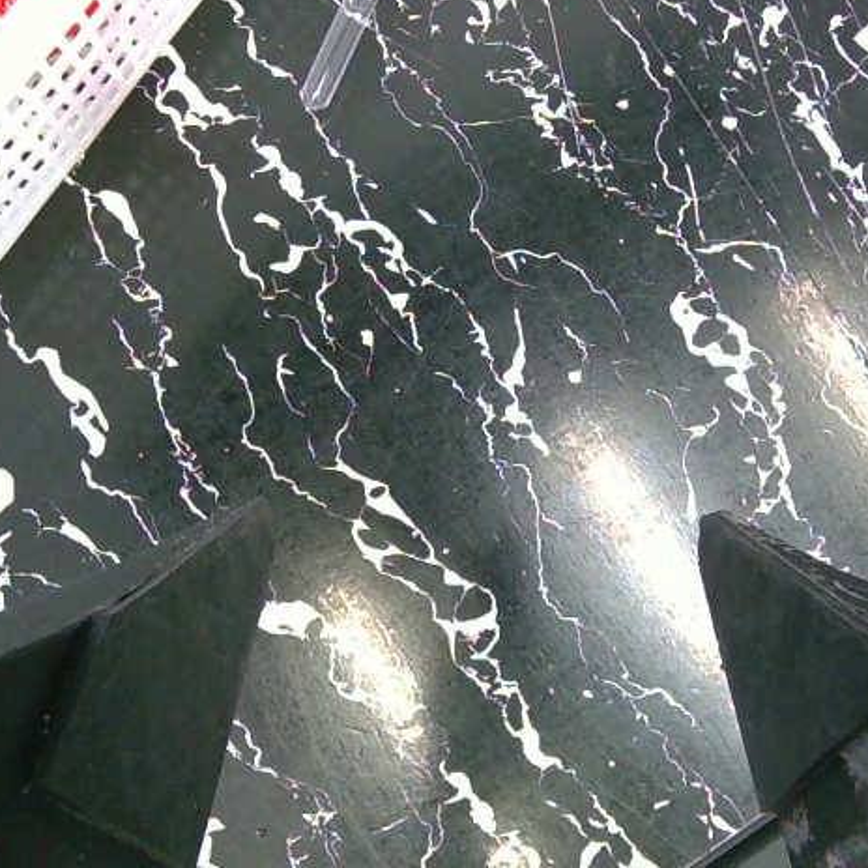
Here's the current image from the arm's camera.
(1) How far must you still advance to be level with the white basket near (12, 124)?
[A] 0.163m
[B] 0.274m
Solution: A
(2) How far do the fingertips need to slide left or right to match up with the white basket near (12, 124)?
[A] right 0.171m
[B] left 0.171m
Solution: B
